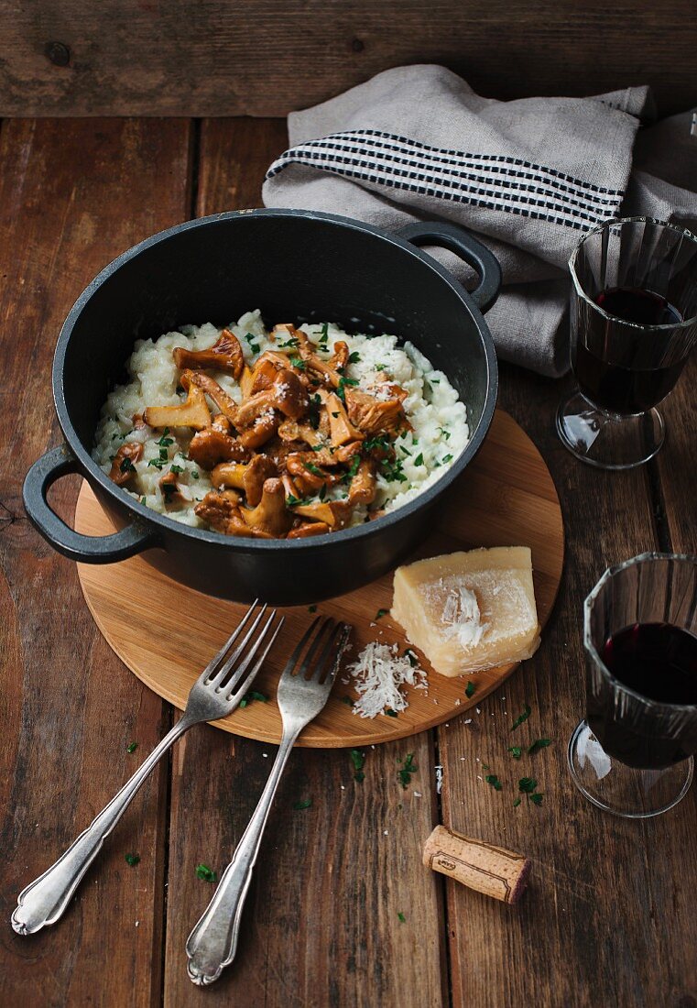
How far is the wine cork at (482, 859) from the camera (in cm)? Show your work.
Endpoints: (424, 846), (524, 884)
Real size ≈ 5.5 cm
Apparent size = √((524 - 424)² + (884 - 846)²) = 107 px
Focal length ≈ 1850 px
Depth = focal length · real size / apparent size = 1850 · 5.5 / 107 = 95.1 cm
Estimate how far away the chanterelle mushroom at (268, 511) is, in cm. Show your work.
Endpoints: (269, 478), (269, 538)
Real size ≈ 3.3 cm
Apparent size = 538 - 478 = 60 px
Depth = focal length · real size / apparent size = 1850 · 3.3 / 60 = 101.8 cm
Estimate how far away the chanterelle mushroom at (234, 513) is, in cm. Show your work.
Endpoints: (195, 507), (267, 517)
Real size ≈ 4.0 cm
Apparent size = √((267 - 195)² + (517 - 507)²) = 73 px
Depth = focal length · real size / apparent size = 1850 · 4.0 / 73 = 101.4 cm
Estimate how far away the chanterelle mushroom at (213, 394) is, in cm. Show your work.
Endpoints: (184, 372), (237, 412)
Real size ≈ 3.8 cm
Apparent size = √((237 - 184)² + (412 - 372)²) = 66 px
Depth = focal length · real size / apparent size = 1850 · 3.8 / 66 = 106.5 cm
